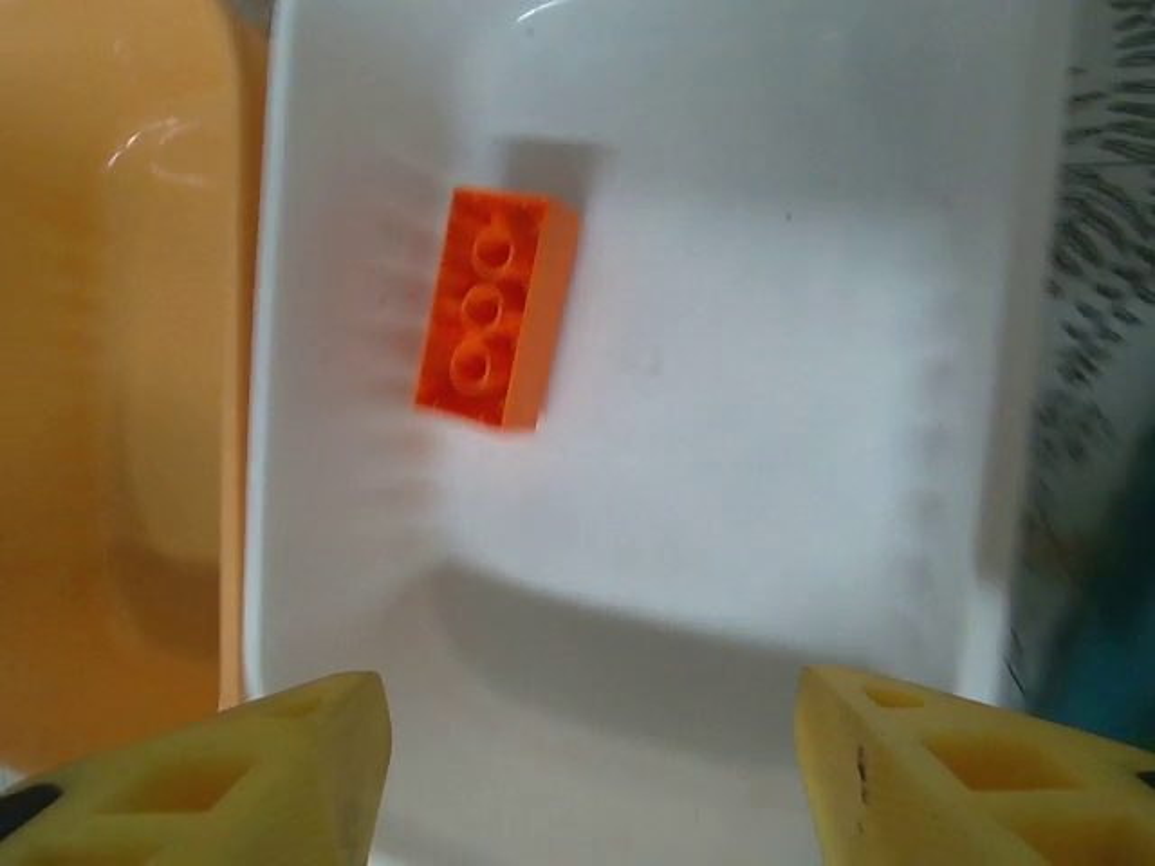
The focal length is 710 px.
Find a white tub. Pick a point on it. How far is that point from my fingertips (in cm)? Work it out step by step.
Where the fingertips would meet: at (591, 700), depth ≈ 9.3 cm
White tub: at (813, 361), depth ≈ 18.1 cm
Ahead = object depth − fingertip depth = 18.1 − 9.3 = 8.8 cm
Right of the fingertips ≈ 5.8 cm
Down from the fingertips ≈ -5.4 cm
Total distance = √(ahead² + right² + down²) = √(8.8² + 5.8² + (-5.4)²) = 11.8 cm
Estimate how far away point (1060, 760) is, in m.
0.066
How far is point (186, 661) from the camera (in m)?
0.275
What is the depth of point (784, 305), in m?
0.183
